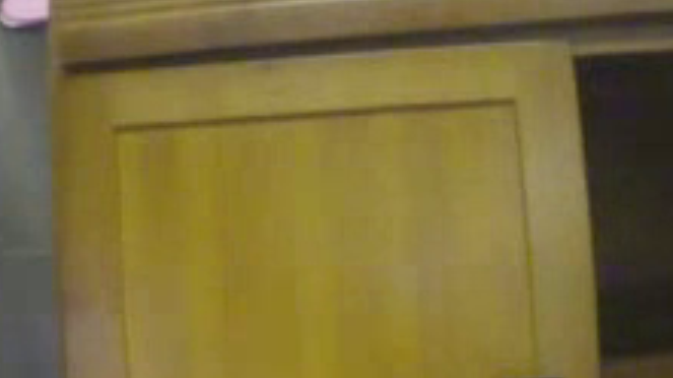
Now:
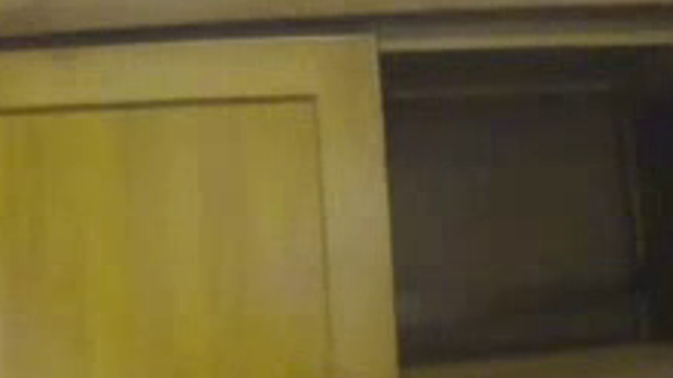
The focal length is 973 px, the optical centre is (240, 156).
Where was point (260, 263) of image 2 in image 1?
[467, 264]
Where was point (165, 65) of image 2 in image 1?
[369, 74]
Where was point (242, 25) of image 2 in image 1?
[440, 34]
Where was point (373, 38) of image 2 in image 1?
[565, 43]
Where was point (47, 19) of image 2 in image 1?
[251, 33]
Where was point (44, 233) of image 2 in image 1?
[257, 239]
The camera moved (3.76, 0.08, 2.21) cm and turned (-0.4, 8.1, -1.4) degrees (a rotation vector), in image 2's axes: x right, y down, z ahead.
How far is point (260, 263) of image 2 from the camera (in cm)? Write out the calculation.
In image 1: (467, 264)
Lens distortion: too large to triangulate
Depth: about 51.5 cm
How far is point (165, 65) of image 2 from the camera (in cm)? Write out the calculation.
In image 1: (369, 74)
Lens distortion: too large to triangulate
Depth: about 53.4 cm
